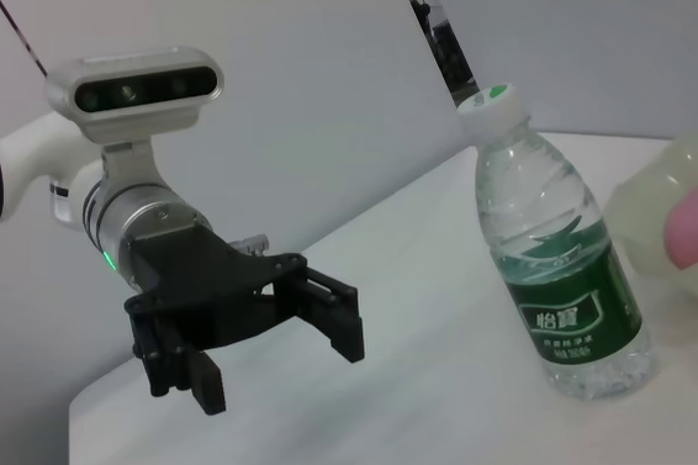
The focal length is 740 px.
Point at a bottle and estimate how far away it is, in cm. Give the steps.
Location: (555, 265)
Edge pixels: (489, 90), (610, 395)
Apparent size = √((610 - 489)² + (395 - 90)²) = 328 px
Actual size ≈ 18.2 cm
Depth = focal length · actual size / apparent size = 740 · 18.2 / 328 = 41.1 cm
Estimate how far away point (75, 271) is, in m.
0.83
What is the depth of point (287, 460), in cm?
52.1
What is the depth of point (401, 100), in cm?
91.8
